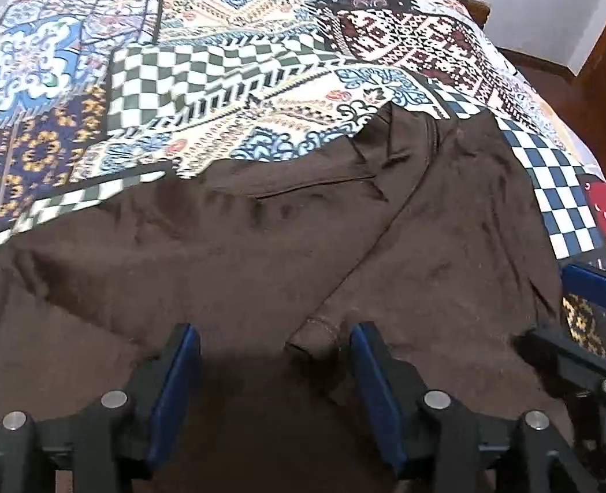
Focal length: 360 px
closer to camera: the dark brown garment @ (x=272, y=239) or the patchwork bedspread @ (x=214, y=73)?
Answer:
The dark brown garment, by the look of it.
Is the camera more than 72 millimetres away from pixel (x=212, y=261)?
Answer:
Yes.
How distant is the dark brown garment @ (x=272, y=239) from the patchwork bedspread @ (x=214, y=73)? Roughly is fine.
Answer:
That's roughly 190 millimetres.
